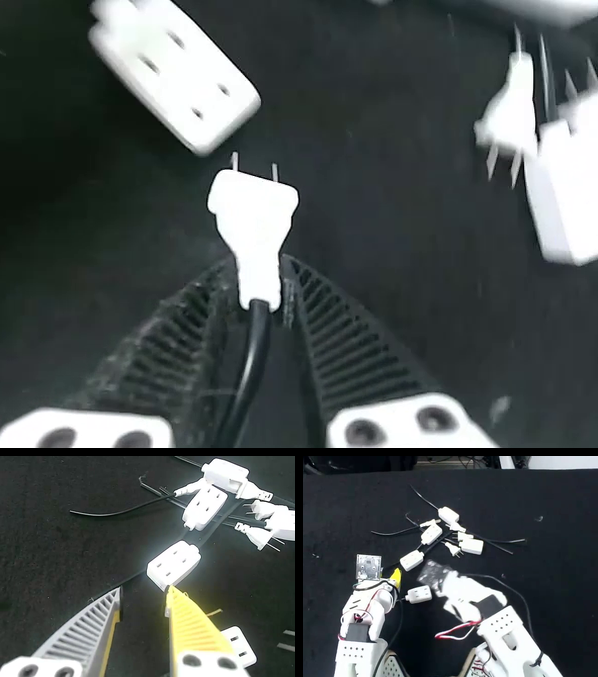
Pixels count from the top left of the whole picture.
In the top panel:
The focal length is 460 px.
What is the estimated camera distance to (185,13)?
16.7 cm

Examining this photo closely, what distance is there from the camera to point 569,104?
0.207 m

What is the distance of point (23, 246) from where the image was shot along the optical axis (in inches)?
6.26

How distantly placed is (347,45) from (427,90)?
0.128 feet

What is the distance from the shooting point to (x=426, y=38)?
0.191 metres

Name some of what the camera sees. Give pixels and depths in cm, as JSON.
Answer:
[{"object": "white two-prong plug", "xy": [254, 212], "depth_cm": 12.1}, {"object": "white outlet block", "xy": [176, 71], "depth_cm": 15.0}]

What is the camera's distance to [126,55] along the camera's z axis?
0.147 m

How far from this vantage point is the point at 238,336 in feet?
0.575

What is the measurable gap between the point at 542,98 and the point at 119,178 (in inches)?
7.10

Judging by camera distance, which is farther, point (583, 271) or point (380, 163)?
point (583, 271)

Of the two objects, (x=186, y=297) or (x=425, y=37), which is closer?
(x=186, y=297)

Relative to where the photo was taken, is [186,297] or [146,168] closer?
[186,297]

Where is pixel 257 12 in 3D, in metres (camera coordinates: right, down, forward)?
(-0.016, -0.080, 0.173)

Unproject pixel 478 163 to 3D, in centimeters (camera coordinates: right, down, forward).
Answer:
(7.8, -2.6, 20.1)

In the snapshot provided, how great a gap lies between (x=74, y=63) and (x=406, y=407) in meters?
0.153

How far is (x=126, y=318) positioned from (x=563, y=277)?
0.193 meters

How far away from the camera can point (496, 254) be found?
207 mm

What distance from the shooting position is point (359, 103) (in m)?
0.186
